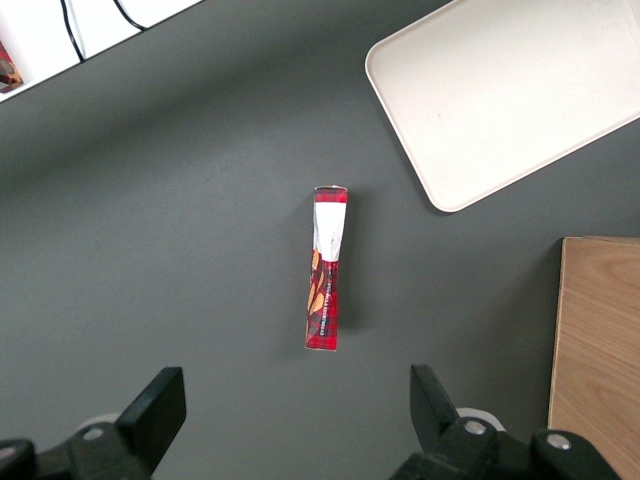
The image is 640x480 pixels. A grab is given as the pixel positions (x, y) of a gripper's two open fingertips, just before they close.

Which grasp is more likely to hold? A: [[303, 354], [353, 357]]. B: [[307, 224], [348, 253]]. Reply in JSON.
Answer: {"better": "B", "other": "misses"}

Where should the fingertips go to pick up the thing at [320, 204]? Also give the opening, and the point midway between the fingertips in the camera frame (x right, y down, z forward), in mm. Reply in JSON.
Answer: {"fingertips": [[314, 267], [345, 269]], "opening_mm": 41, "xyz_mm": [9, 31, 509]}

